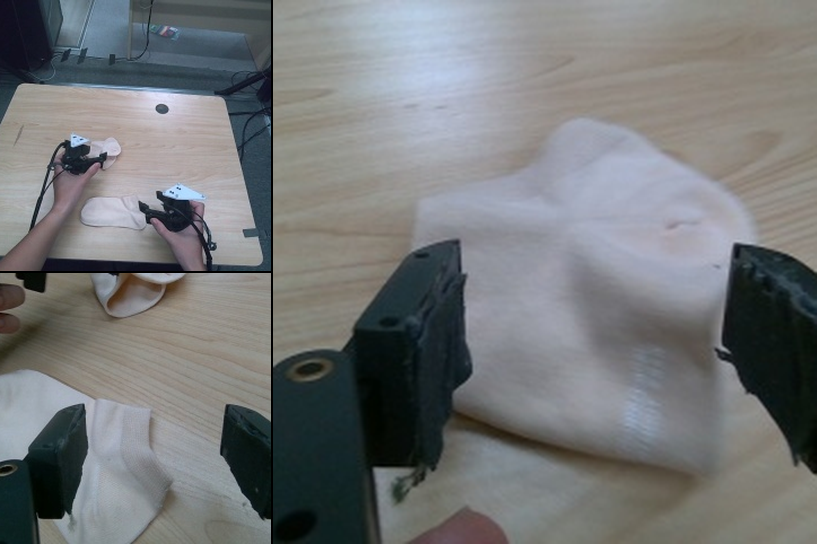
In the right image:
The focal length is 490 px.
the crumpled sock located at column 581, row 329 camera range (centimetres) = 12.5
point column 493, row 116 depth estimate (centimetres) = 18.3
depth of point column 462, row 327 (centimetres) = 9.6
